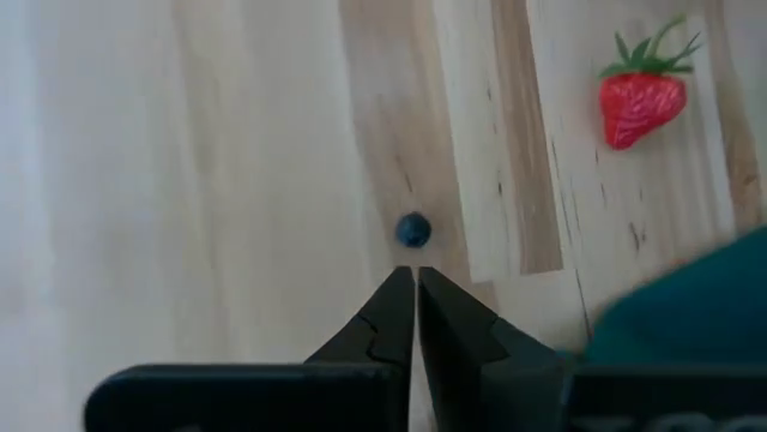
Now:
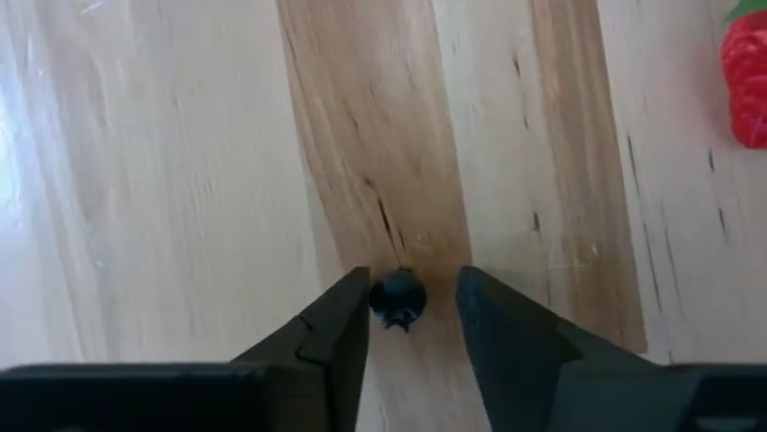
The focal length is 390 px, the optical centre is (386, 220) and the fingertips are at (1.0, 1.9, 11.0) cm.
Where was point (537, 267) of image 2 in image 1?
[500, 216]
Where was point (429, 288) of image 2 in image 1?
[433, 225]
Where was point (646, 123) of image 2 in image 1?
[561, 133]
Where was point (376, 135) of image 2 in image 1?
[404, 130]
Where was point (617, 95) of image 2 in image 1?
[546, 115]
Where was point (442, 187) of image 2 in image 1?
[444, 164]
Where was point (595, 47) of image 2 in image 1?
[533, 87]
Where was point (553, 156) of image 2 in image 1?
[509, 146]
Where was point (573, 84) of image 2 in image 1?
[521, 107]
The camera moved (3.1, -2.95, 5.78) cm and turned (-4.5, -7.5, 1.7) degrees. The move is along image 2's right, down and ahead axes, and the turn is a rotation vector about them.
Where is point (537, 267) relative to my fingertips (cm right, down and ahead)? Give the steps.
In image 1: (500, 216)
Lens distortion: small
Without the rotation = (500, 216) rotated by (4.5, 7.5, -1.7) degrees = (558, 180)
Disparity in y = 180 - 267 = -87 px
Pixels from centre = 180 - 220 = -40 px
Depth = (focal length * move down - pixels from centre * move ahead) / disparity = (390 * (-2.95) - (-40) * 5.78) / (-87) = (-1150.5 - (-231.2)) / (-87) = -919.3 / (-87) = 10.6 cm
Right of the camera = (x - centre x) * depth / focal length = (537 - 386) * 10.6 / 390 = 4.1 cm
Down from the camera = (y - centre y) * depth / focal length = (267 - 220) * 10.6 / 390 = 1.3 cm
From the fingertips = (right, down, depth) - fingertips = (4.1, 1.3, 10.6) - (1.0, 1.9, 11.0) = (3.1, -0.6, -0.4) cm
Between the fingers? maybe
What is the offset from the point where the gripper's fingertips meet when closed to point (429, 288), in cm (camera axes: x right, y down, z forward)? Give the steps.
In image 1: (433, 225)
Lens distortion: small
Without the rotation = (433, 225) rotated by (4.5, 7.5, -1.7) degrees = (486, 192)
Disparity in y = 192 - 288 = -96 px
Pixels from centre = 192 - 220 = -28 px
Depth = (focal length * move down - pixels from centre * move ahead) / disparity = (390 * (-2.95) - (-28) * 5.78) / (-96) = (-1150.5 - (-161.84)) / (-96) = -988.66 / (-96) = 10.3 cm
Right of the camera = (x - centre x) * depth / focal length = (429 - 386) * 10.3 / 390 = 1.1 cm
Down from the camera = (y - centre y) * depth / focal length = (288 - 220) * 10.3 / 390 = 1.8 cm
From the fingertips = (right, down, depth) - fingertips = (1.1, 1.8, 10.3) - (1.0, 1.9, 11.0) = (0.1, -0.1, -0.7) cm
Between the fingers? yes
